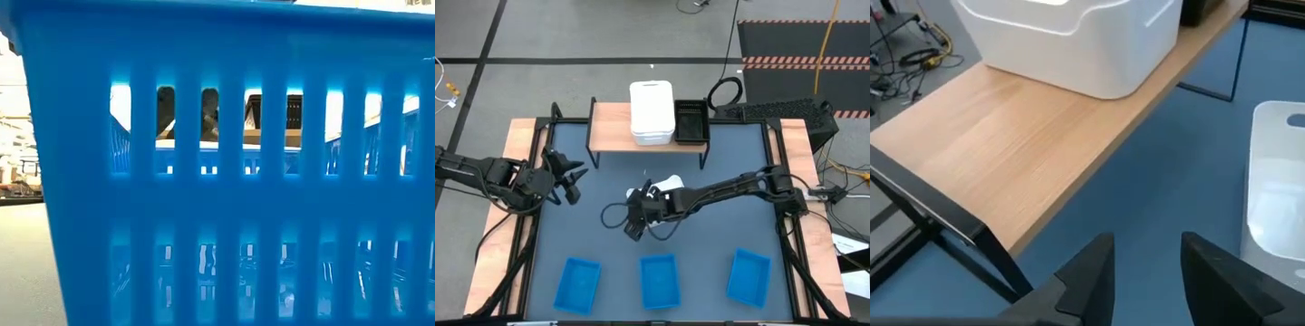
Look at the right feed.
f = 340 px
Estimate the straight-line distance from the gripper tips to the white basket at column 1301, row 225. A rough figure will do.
The white basket at column 1301, row 225 sits 311 mm from the gripper's fingertips.
